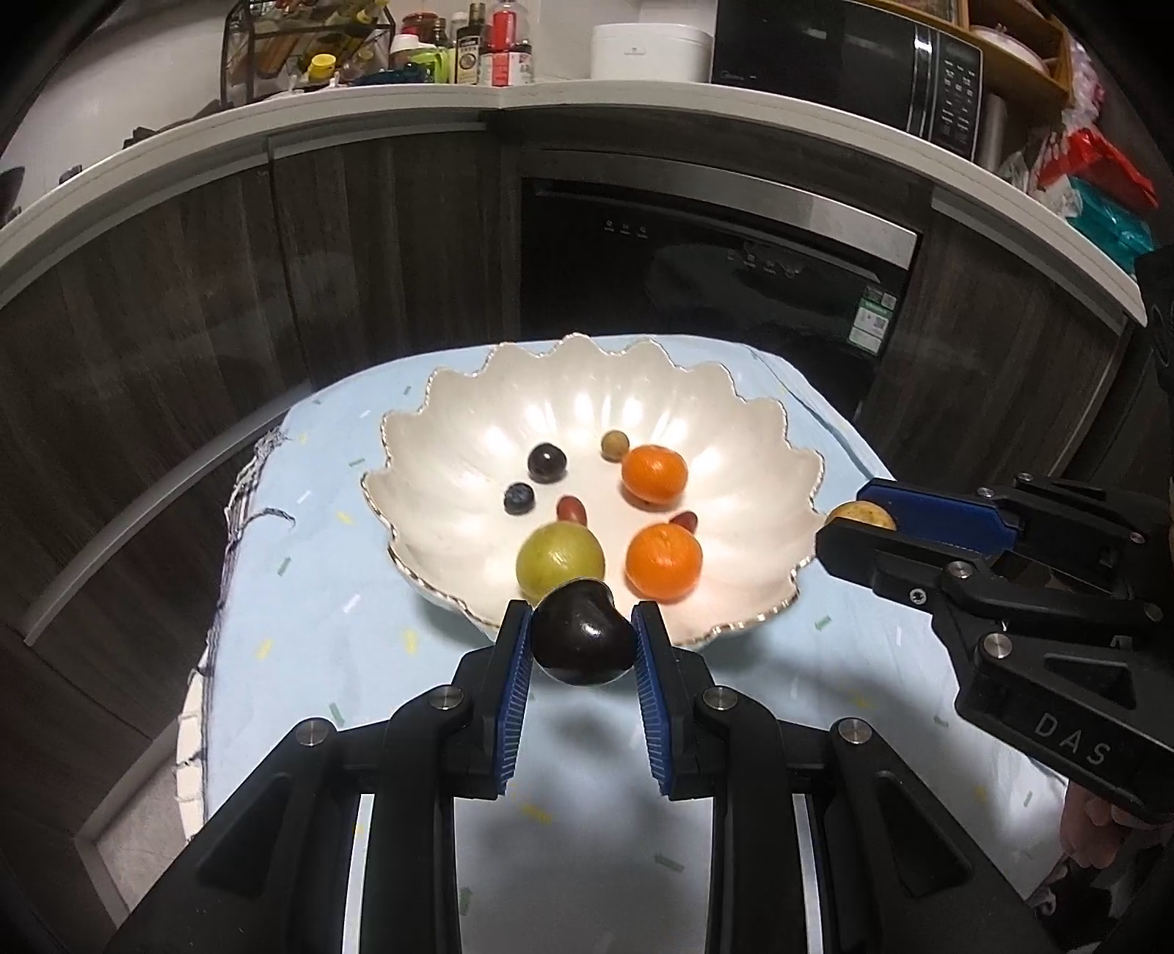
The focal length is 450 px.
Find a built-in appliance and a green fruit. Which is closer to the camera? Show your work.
Built-in appliance: pixel (720, 249), depth ≈ 50.4 cm
Green fruit: pixel (559, 561), depth ≈ 22.5 cm
Depths: 22.5 < 50.4
Closer to the camera: green fruit
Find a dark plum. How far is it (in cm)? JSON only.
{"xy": [582, 638], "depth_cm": 10.6}
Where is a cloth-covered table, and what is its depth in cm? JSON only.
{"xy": [308, 646], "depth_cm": 22.2}
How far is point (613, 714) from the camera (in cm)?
21.5
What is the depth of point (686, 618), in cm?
24.3
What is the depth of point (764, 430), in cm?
30.8
